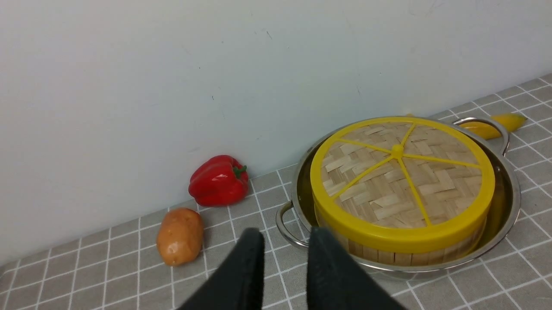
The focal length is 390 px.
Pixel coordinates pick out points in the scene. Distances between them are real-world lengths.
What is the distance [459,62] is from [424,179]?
29.3cm

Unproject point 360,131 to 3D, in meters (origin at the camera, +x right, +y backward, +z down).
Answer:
(0.118, -0.556, -0.040)

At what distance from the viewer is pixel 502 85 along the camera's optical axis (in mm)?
716

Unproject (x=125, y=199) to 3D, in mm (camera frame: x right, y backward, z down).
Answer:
(-238, -611, 63)

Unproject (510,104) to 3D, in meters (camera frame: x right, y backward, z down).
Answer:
(0.412, -0.694, -0.098)

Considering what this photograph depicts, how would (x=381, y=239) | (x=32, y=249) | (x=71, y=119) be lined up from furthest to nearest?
(x=32, y=249) → (x=71, y=119) → (x=381, y=239)

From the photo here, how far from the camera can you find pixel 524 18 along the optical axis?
25.19 inches

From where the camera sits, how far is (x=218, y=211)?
24.02 inches

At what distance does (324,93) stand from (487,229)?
0.296 meters

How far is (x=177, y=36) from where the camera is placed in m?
0.489

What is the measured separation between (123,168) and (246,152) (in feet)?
0.610

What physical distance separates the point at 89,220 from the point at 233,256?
0.597 meters

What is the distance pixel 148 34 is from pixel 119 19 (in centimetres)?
3.5

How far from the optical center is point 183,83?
1.725 ft

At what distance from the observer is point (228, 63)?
530 mm

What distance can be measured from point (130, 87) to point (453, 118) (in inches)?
21.17

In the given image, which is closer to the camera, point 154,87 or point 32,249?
point 154,87

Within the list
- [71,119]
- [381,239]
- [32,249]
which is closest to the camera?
[381,239]

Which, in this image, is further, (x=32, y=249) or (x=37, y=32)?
(x=32, y=249)

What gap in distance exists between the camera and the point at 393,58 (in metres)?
0.615

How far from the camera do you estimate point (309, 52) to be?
56.4 cm

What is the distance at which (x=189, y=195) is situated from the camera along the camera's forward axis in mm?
641
